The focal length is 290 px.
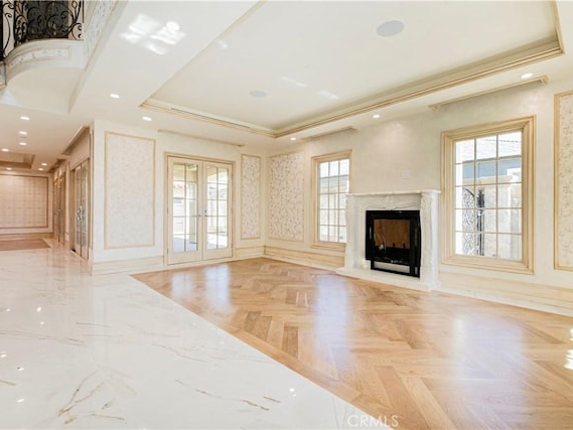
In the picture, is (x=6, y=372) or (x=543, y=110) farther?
(x=543, y=110)

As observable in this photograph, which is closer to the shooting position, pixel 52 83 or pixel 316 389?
pixel 316 389

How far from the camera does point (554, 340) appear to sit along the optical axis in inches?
99.2

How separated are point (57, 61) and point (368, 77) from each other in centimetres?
372

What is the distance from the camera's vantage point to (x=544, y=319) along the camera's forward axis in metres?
3.01

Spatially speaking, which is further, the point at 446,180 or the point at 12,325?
the point at 446,180

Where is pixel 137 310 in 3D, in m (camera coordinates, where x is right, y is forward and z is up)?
(-1.63, 3.18, -1.05)

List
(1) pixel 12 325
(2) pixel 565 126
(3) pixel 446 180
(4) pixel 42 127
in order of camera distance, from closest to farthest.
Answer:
(1) pixel 12 325, (2) pixel 565 126, (3) pixel 446 180, (4) pixel 42 127

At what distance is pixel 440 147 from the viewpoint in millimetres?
4324

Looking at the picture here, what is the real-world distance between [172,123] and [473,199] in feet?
16.4

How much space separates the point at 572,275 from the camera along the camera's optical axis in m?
3.29

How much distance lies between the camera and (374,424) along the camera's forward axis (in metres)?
1.50

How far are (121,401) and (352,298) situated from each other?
2.73 metres

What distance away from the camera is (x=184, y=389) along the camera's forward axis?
1785mm

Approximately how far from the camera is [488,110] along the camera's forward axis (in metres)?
3.91

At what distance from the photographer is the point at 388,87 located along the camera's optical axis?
4086mm

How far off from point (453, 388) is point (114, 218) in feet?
17.6

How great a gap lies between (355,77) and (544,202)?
277 centimetres

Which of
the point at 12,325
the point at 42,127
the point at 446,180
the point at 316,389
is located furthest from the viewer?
the point at 42,127

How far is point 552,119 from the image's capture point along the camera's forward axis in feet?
11.2

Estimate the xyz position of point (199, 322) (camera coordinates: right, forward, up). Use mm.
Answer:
(-851, 2854, -1060)

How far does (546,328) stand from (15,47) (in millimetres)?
6667

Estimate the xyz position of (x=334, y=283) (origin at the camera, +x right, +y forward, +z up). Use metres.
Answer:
(0.75, 4.50, -1.06)
